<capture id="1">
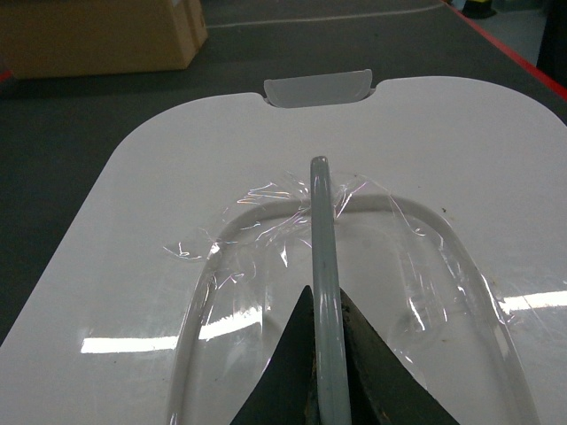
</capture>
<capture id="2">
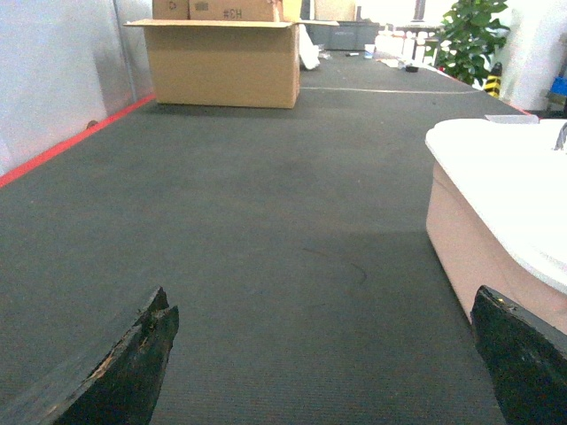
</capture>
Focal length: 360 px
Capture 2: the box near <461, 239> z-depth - 15.0 inches
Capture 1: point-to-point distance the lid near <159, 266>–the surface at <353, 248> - 2.9 inches
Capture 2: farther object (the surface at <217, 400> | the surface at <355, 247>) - the surface at <355, 247>
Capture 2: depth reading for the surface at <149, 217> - 22.1 inches
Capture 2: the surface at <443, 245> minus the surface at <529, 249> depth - 7.8 inches
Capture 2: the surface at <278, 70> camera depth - 42.5 inches
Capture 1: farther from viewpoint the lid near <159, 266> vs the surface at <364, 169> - the surface at <364, 169>
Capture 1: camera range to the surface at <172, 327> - 4.6 inches
